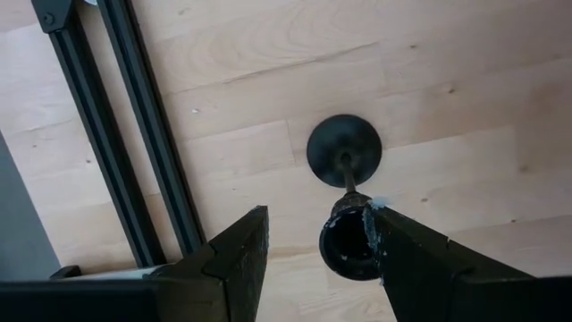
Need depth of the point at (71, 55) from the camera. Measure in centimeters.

24.8 centimeters.

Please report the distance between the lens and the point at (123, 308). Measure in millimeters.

36 millimeters.

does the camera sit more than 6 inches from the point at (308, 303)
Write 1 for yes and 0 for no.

1

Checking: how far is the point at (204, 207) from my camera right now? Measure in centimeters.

29.9 centimeters.

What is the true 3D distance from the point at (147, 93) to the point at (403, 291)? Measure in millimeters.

251 millimeters.

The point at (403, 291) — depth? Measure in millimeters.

79 millimeters.

